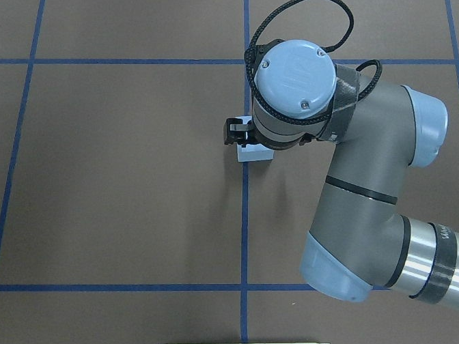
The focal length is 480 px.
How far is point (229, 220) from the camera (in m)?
0.79
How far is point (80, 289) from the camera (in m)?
0.76
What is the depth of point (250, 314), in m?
0.74
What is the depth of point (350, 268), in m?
0.46
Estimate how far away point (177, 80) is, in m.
0.89
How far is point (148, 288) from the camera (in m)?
0.76
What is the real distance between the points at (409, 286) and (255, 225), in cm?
36.2
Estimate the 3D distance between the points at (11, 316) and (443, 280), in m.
0.64
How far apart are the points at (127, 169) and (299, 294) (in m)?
0.35
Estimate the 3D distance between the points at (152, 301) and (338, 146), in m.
0.45
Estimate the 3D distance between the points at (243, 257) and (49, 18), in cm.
58.9
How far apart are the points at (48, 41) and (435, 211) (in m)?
0.76
